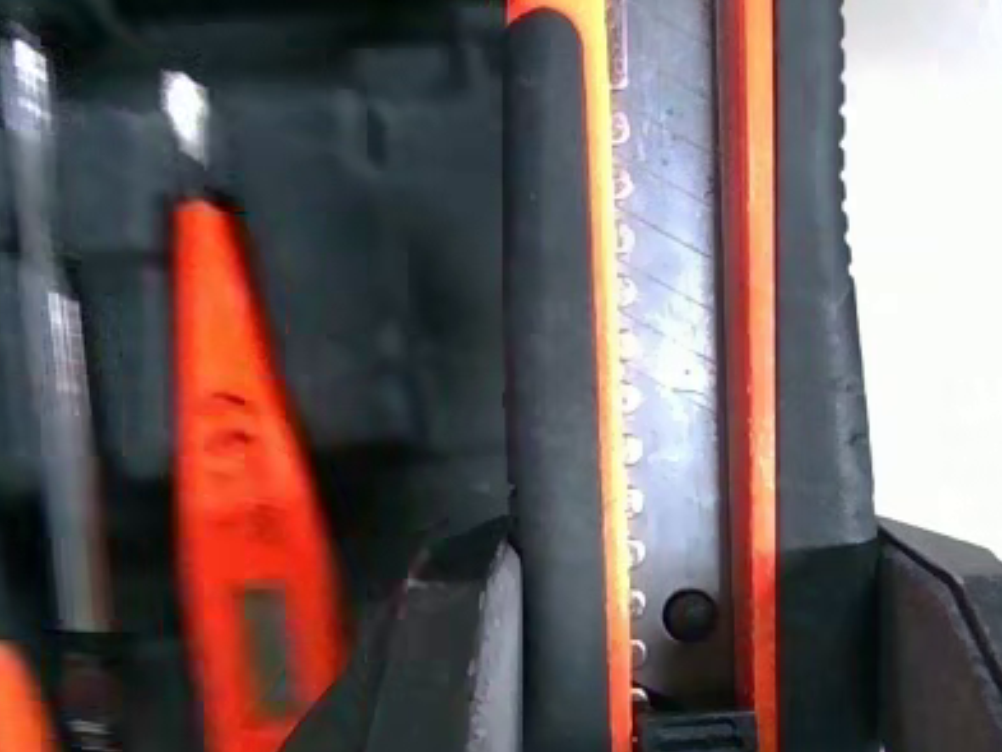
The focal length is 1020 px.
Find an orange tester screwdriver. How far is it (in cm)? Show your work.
Location: (263, 597)
Edges: (176, 469), (305, 458)
Size in pixels = √((305 - 176)² + (469 - 458)²) = 129 px
Actual size ≈ 1.6 cm
Distance from the camera = focal length × actual size / size in pixels = 1020 × 1.6 / 129 = 12.7 cm
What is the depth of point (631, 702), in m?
0.096
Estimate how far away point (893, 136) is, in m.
0.179
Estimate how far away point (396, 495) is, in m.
0.133
